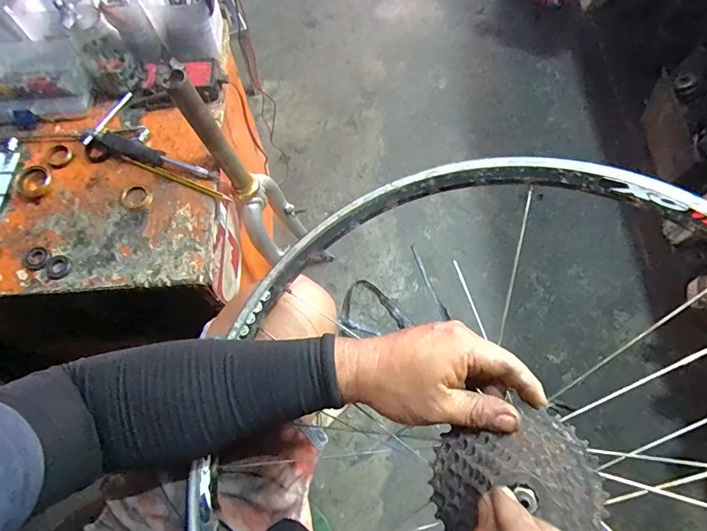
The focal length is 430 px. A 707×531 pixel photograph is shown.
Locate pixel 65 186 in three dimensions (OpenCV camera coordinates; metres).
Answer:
(-0.388, -0.106, 0.584)

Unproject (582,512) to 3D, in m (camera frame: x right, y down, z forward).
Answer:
(0.162, 0.174, 0.306)

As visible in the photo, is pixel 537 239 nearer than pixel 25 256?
No

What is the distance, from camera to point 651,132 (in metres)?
1.037

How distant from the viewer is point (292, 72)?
1286mm

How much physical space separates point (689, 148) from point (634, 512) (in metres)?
0.753

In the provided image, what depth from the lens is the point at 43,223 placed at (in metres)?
0.563

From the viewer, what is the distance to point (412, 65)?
50.44 inches

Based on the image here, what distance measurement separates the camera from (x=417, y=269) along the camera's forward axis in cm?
104.9

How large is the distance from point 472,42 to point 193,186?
1.099 m

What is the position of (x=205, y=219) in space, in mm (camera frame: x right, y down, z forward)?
(-193, -60, 567)

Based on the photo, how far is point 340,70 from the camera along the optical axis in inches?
50.28

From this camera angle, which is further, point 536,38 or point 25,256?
point 536,38

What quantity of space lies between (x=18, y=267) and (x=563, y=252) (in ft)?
3.501

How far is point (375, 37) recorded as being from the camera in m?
1.308

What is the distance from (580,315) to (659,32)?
2.752 feet

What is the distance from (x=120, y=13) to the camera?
57.7 cm

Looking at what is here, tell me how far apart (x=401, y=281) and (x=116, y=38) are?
715mm

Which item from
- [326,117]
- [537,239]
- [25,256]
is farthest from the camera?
[326,117]

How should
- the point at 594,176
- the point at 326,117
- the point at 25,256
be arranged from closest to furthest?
1. the point at 594,176
2. the point at 25,256
3. the point at 326,117

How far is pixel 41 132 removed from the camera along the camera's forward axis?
61.0 cm

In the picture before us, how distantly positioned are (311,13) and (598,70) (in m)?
0.876

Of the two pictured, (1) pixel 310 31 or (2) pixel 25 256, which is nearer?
(2) pixel 25 256
